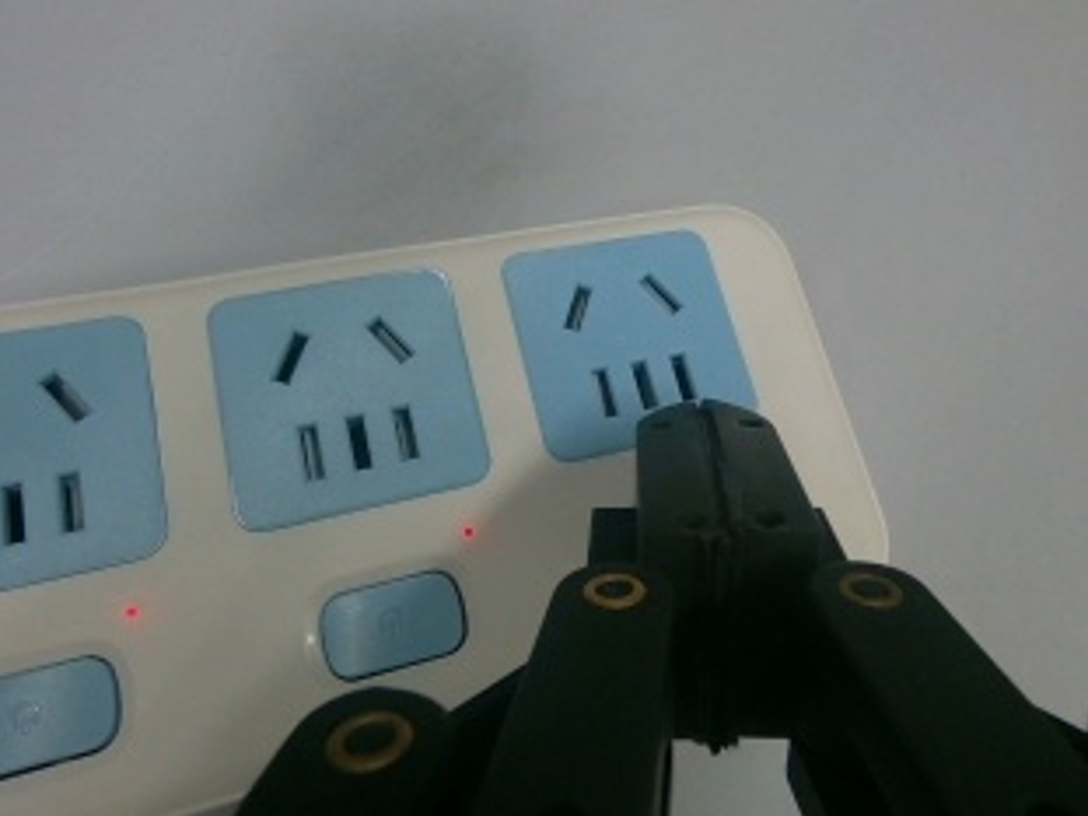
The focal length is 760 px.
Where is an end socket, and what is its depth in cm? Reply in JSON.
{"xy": [631, 344], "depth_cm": 11.8}
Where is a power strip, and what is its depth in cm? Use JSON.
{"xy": [323, 527], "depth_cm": 10.1}
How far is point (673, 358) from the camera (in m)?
0.120
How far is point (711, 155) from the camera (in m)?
0.170
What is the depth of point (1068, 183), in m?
0.188
